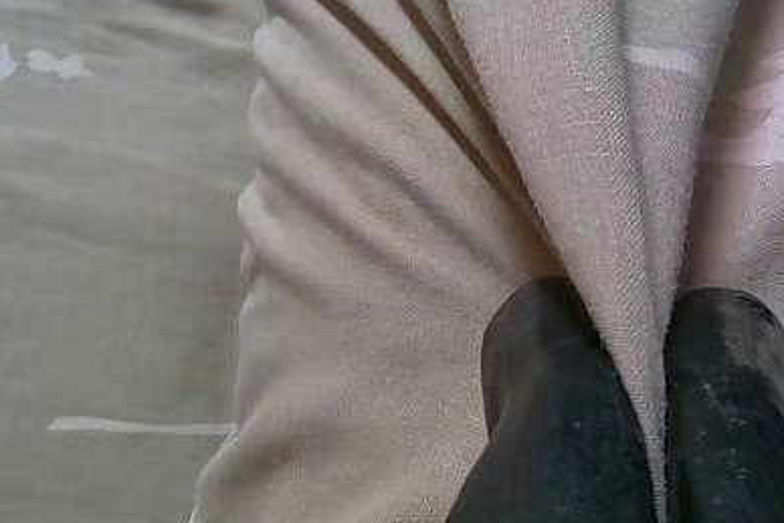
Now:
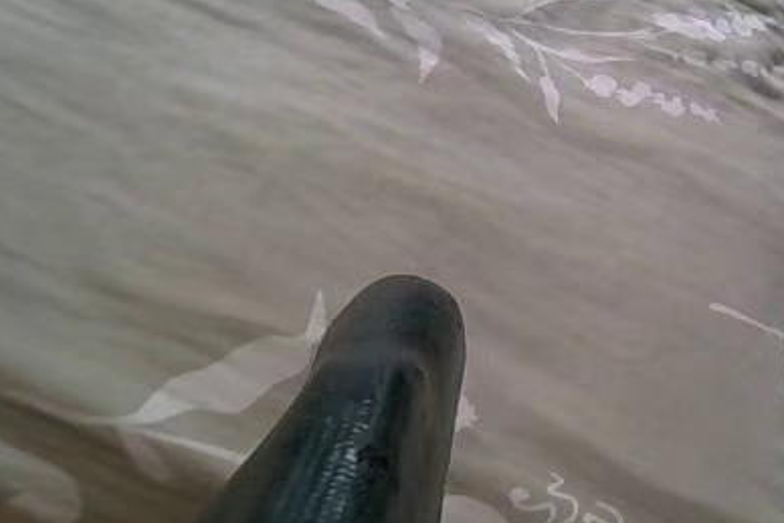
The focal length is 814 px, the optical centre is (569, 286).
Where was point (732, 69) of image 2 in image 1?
out of view
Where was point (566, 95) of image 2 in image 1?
out of view
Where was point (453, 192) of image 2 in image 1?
out of view
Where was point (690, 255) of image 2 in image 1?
[10, 341]
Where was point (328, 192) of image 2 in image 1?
out of view
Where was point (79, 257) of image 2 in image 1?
out of view
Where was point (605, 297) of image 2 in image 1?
out of view
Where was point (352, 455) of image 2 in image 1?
on the gripper
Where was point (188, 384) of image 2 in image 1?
out of view
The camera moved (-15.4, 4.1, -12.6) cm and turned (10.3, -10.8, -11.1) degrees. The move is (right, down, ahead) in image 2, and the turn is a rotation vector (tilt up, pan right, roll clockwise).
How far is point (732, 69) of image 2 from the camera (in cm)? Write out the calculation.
In image 1: out of view, so can't triangulate
Depth ≈ 40.8 cm
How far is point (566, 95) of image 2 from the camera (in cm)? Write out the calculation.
In image 1: out of view, so can't triangulate
Depth ≈ 36.5 cm
